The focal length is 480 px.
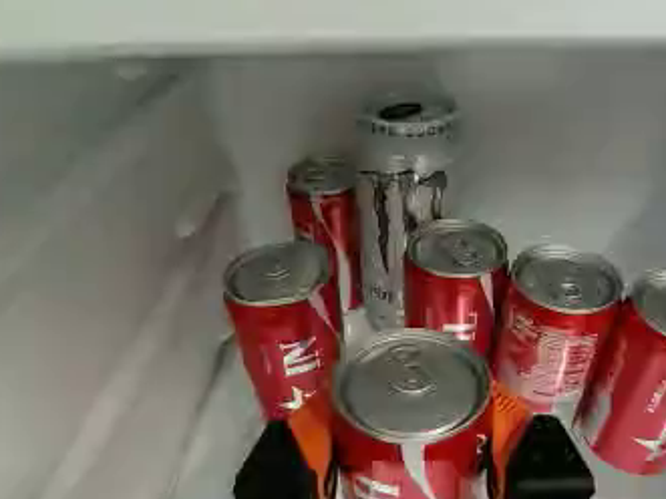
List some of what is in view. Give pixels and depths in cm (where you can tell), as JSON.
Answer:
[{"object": "tall silver can", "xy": [401, 220], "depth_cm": 28.5}, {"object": "red can", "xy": [282, 363]}]

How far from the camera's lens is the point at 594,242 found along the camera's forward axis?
1.217 ft

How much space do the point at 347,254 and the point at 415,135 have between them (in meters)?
0.100

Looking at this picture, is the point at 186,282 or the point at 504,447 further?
the point at 186,282

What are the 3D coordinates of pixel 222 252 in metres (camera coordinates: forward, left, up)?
(0.350, 0.075, -0.004)

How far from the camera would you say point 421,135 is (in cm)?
26.9

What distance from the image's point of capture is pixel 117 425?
219 millimetres

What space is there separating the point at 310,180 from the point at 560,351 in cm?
19.8

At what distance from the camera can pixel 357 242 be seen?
13.30 inches

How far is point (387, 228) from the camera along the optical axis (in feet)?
0.955

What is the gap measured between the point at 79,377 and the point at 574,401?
0.735 feet

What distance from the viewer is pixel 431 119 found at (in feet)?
0.882

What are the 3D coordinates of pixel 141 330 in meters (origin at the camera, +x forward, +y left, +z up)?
(0.247, 0.092, -0.041)

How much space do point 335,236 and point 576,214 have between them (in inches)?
7.59

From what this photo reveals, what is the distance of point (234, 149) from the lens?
1.222 feet

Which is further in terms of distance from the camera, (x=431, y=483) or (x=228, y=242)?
(x=228, y=242)

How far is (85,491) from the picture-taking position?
0.639 ft

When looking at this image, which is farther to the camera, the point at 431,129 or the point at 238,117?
the point at 238,117
